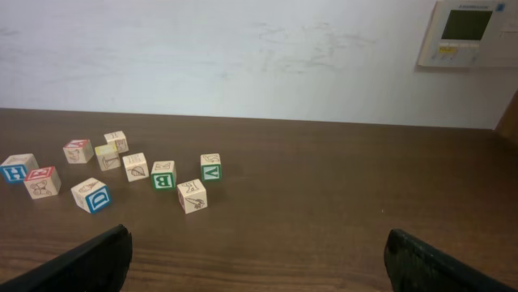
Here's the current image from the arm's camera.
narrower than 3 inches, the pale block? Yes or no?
yes

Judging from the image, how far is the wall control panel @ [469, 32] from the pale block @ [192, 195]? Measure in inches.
24

